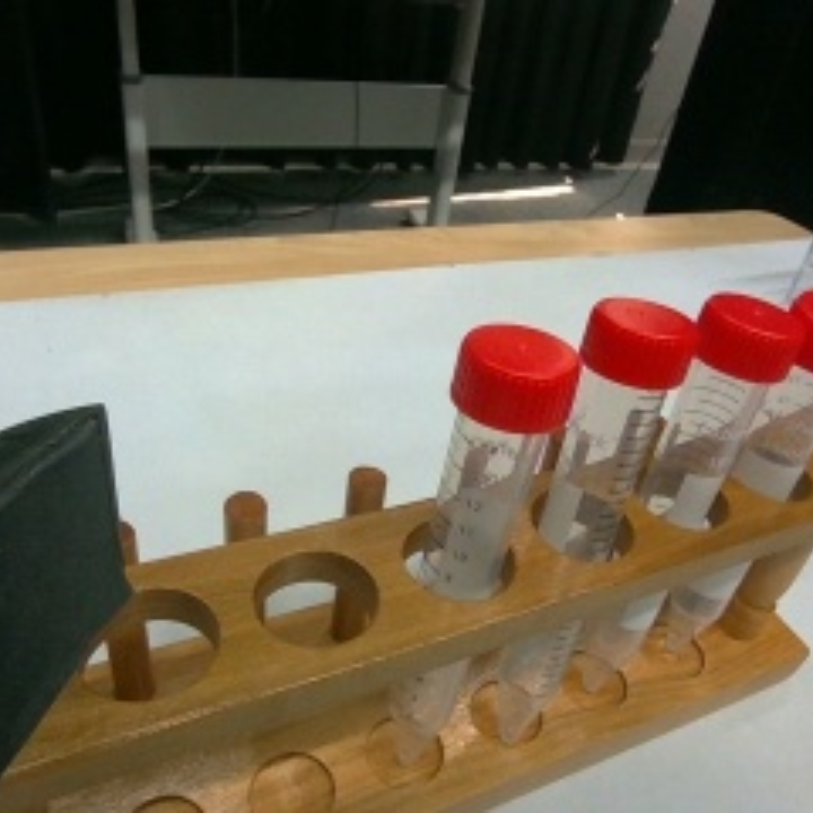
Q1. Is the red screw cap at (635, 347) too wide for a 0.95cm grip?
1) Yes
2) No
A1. 1)

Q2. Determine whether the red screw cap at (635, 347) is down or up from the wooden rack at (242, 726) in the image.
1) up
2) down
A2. 1)

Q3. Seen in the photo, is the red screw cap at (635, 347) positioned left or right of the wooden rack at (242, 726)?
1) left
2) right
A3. 2)

